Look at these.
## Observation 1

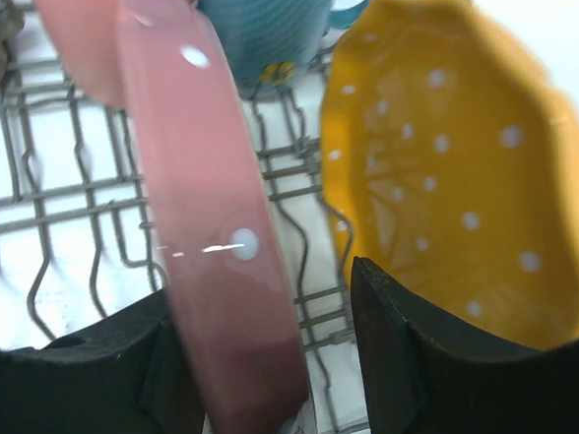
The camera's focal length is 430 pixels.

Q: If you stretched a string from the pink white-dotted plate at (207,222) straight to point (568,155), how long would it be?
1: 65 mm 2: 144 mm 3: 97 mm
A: 3
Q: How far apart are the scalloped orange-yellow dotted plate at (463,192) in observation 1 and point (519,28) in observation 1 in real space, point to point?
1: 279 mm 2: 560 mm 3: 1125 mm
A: 1
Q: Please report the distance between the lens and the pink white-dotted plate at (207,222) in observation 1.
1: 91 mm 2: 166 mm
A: 1
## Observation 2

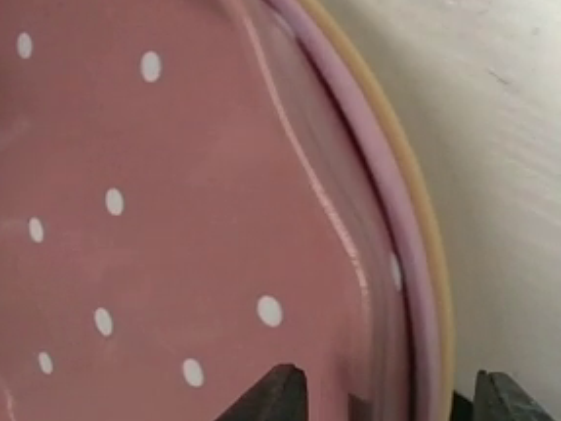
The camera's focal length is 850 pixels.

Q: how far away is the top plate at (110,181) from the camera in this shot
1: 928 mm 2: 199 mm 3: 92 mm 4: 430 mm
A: 2
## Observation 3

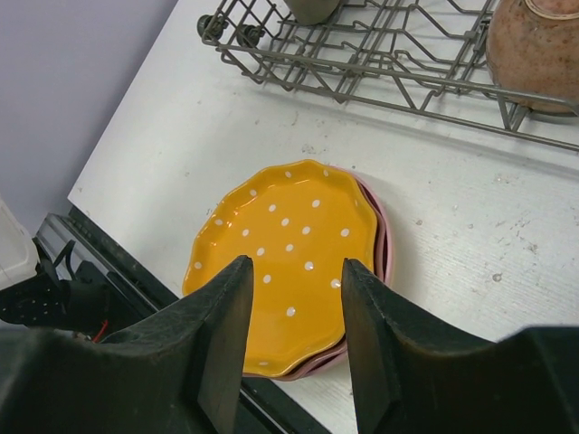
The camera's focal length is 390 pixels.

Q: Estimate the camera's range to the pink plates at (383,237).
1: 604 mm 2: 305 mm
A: 2
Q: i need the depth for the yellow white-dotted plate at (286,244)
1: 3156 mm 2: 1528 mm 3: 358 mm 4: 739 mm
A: 3
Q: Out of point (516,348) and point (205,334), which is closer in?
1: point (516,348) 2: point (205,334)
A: 1
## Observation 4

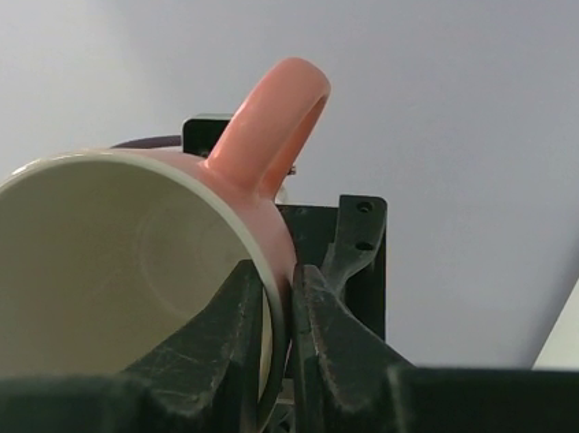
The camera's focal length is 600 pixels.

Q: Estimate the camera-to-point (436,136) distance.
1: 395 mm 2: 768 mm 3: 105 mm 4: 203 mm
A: 2
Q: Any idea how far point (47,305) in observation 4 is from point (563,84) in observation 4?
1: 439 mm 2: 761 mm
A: 2
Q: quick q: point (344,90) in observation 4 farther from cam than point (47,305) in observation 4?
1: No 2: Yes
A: 2
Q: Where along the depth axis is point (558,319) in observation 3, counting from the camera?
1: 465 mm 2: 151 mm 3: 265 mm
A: 3
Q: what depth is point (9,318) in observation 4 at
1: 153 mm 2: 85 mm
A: 1
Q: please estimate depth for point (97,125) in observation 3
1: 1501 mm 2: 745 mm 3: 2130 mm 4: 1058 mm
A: 2
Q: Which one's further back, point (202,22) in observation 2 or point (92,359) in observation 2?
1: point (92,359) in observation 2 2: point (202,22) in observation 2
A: 1
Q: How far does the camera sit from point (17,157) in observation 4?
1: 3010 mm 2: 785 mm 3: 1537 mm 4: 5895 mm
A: 2
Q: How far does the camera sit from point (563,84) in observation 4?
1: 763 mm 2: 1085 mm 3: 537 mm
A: 1
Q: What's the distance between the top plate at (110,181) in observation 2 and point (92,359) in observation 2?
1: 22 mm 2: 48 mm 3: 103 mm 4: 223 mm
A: 2
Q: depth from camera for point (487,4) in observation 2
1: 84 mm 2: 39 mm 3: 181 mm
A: 3
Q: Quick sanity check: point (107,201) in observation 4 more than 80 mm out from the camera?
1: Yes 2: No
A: 1
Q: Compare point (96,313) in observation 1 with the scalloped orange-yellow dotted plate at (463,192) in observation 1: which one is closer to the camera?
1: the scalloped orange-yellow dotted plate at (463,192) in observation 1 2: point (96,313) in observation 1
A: 1
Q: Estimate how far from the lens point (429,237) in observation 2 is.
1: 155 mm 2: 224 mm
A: 1
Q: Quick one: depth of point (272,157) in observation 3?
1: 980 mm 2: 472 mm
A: 2
